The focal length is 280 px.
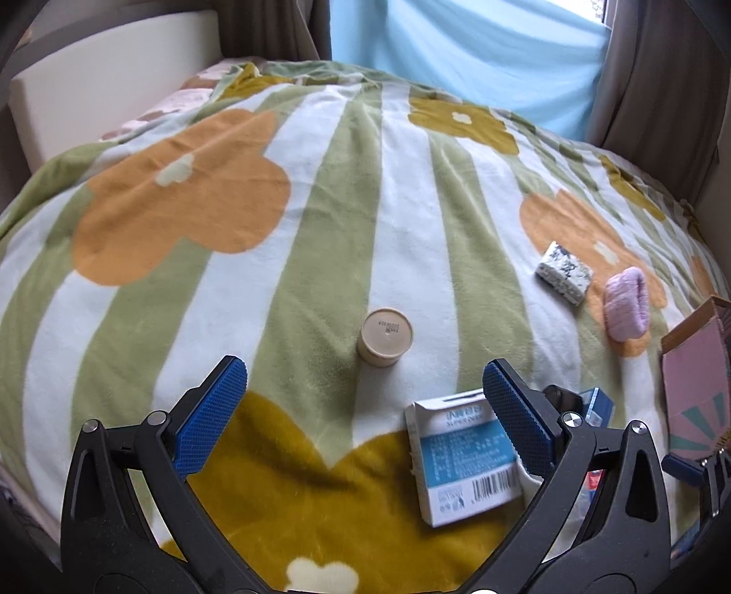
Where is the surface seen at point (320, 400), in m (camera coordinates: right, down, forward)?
(-0.029, 0.079, 0.169)

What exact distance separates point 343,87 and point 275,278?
0.489m

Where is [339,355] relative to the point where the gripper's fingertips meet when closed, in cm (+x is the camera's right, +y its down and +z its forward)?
(-1.7, 1.7, 5.4)

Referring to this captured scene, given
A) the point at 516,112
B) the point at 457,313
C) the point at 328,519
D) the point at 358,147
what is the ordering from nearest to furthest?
1. the point at 328,519
2. the point at 457,313
3. the point at 358,147
4. the point at 516,112

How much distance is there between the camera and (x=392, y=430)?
0.169 m

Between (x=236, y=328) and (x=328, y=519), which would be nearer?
(x=328, y=519)

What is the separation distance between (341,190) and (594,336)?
308 mm

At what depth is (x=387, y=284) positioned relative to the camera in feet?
0.732

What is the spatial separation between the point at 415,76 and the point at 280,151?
2.817 feet

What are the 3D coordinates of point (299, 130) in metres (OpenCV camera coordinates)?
(-0.084, -0.186, 0.311)

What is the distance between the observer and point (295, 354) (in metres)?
0.179

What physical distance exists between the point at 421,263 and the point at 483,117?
53.0 centimetres

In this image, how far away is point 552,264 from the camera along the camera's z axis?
0.240 metres

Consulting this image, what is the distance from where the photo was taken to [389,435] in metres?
0.167

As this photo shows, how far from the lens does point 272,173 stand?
0.270 metres

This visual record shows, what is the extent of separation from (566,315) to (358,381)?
0.686ft

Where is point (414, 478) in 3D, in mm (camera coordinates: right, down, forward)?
(32, 132, 150)

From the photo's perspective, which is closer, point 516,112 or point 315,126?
point 315,126

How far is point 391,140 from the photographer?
0.347 meters

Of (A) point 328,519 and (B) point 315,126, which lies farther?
(B) point 315,126

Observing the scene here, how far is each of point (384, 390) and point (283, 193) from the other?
0.670 feet

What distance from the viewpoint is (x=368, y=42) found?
29.49 inches

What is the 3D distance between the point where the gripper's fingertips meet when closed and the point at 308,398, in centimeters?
6.7

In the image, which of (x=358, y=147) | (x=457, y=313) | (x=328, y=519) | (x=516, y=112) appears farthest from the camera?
(x=516, y=112)

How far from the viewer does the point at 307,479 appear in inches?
5.48

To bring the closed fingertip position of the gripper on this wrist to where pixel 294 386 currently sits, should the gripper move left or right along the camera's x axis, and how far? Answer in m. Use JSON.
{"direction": "left", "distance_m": 0.045}

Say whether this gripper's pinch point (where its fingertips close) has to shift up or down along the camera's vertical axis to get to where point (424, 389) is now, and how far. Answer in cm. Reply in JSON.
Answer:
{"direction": "down", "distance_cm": 4.2}
